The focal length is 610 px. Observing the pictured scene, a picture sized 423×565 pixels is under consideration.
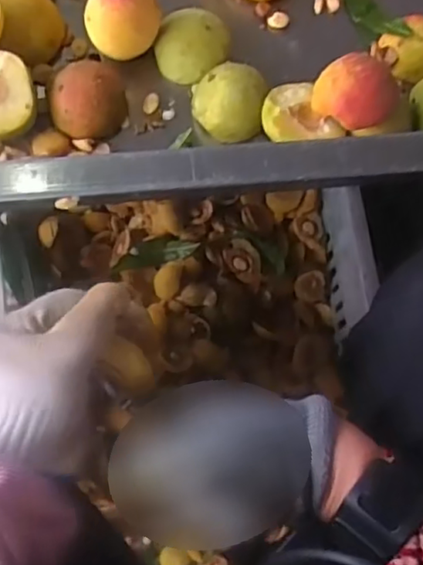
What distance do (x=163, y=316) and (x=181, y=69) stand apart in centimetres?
22.2

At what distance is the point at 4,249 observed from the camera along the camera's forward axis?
568 millimetres

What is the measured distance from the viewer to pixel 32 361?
0.31 m

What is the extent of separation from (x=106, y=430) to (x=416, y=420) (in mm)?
175

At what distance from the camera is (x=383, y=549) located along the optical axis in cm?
30.4

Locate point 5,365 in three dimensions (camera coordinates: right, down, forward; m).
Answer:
(-0.107, 0.043, 0.314)

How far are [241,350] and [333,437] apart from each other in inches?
10.43

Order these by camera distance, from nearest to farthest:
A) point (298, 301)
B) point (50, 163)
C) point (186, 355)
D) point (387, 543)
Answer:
point (387, 543), point (50, 163), point (186, 355), point (298, 301)

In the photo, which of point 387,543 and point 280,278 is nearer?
point 387,543

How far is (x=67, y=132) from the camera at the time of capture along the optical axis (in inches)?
16.70

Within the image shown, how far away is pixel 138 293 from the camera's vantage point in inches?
22.92

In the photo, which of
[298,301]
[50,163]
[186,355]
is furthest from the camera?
[298,301]

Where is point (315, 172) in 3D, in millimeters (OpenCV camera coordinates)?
(63, -66, 378)

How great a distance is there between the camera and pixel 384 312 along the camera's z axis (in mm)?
386

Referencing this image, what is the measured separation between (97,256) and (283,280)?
183mm

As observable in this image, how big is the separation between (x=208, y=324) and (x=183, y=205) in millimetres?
115

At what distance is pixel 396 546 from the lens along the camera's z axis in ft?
0.98

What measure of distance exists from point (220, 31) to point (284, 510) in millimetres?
318

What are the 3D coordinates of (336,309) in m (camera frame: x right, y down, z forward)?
(0.121, 0.027, 0.597)

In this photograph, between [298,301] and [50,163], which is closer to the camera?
[50,163]

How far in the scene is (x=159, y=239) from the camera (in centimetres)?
59.2

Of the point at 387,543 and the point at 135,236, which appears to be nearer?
the point at 387,543

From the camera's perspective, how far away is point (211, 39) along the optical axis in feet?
1.43
